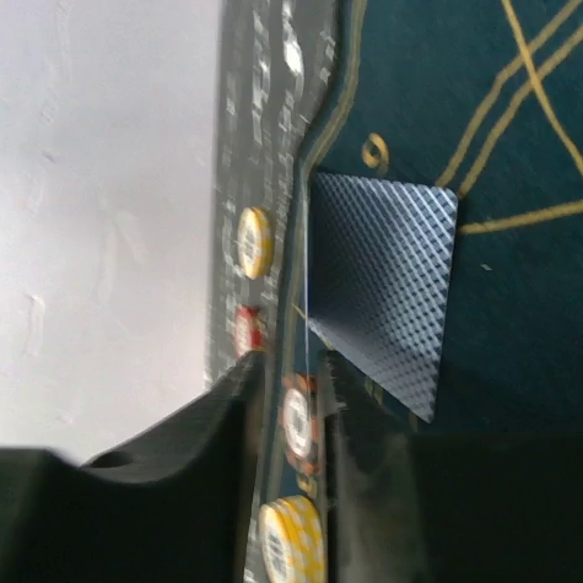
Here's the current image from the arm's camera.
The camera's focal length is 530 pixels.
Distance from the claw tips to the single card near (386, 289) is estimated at 40 millimetres.
